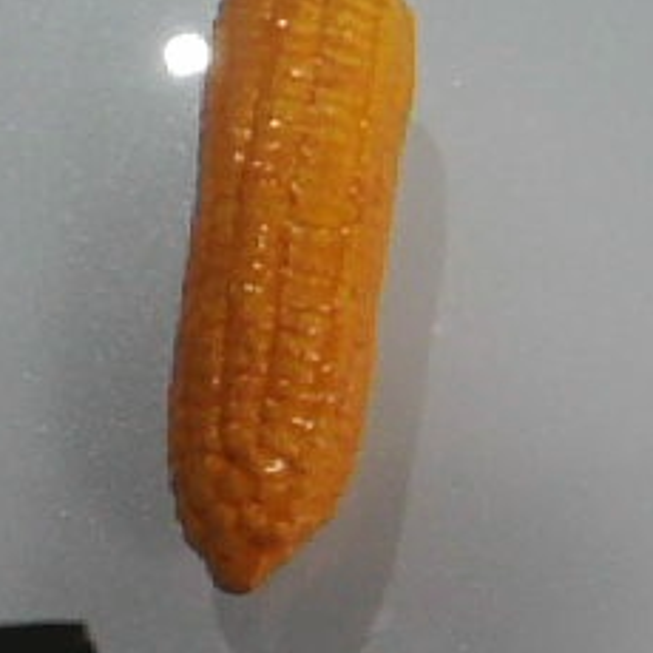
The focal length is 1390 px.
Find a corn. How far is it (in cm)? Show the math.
Location: (310, 78)
Edge pixels: (191, 255), (382, 283)
Span in the image = √((382 - 191)² + (283 - 255)²) = 193 px
Actual span ≈ 3.9 cm
Distance = focal length × actual span / span in the image = 1390 × 3.9 / 193 = 28.1 cm
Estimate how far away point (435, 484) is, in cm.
29.6
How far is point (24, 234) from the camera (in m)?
0.318
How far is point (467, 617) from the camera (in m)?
0.286
